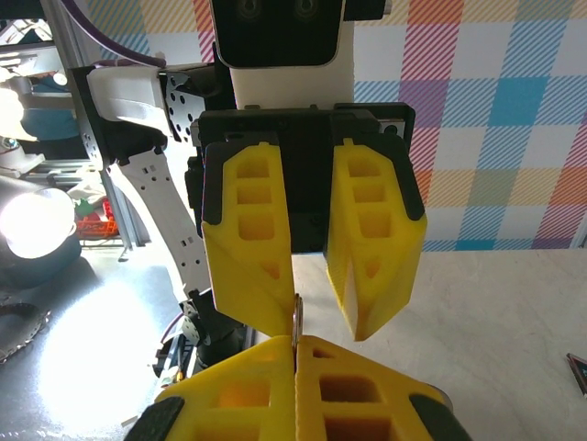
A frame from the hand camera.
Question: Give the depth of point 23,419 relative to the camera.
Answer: Maybe 480 millimeters.

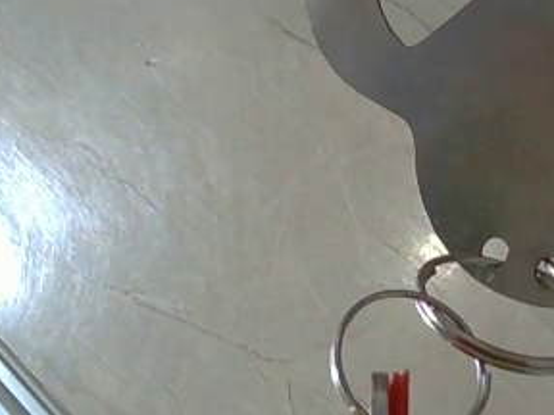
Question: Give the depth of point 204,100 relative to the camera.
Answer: Maybe 182 millimeters.

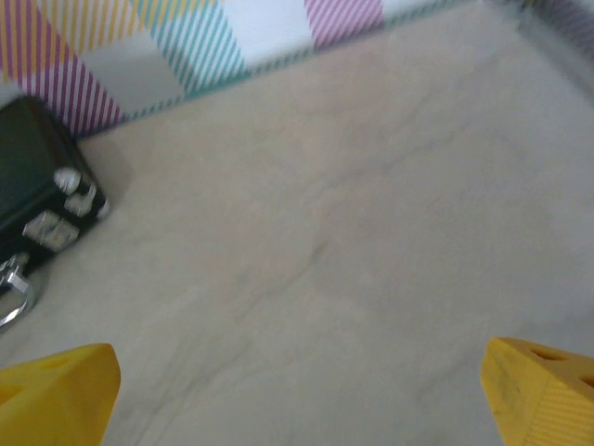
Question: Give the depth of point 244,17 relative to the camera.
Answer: Maybe 412 millimeters.

